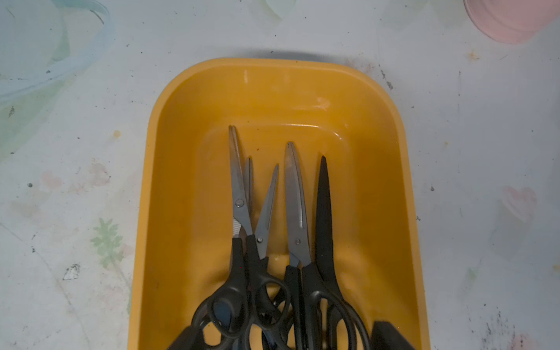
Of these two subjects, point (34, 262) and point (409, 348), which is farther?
point (34, 262)

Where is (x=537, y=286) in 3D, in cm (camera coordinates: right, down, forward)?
(23.0, 9.3, 23.3)

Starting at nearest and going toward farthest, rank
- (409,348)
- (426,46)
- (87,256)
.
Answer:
1. (409,348)
2. (87,256)
3. (426,46)

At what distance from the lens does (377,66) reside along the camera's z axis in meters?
0.270

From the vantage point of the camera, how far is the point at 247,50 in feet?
0.851

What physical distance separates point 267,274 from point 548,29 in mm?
402

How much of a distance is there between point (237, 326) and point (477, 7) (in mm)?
370

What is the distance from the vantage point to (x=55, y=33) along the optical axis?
243 millimetres

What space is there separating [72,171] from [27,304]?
0.096 meters

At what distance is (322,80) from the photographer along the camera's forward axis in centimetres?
19.7

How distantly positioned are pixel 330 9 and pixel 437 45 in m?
0.120

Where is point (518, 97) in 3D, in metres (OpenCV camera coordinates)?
(0.250, -0.075, 0.279)

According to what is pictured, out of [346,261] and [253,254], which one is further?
[346,261]

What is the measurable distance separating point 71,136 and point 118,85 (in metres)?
0.057

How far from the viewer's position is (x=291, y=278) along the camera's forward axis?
199 mm

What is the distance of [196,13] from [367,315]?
29.9cm

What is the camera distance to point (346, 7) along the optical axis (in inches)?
11.19

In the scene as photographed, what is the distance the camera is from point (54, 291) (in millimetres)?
194

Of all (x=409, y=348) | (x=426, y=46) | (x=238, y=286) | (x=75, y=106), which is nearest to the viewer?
(x=409, y=348)

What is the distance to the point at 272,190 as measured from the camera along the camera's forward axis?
0.723 ft

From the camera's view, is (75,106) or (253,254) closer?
(253,254)

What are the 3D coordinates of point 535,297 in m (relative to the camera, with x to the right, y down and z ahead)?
(0.226, 0.102, 0.230)

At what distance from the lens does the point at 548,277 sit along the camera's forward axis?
23.6 cm
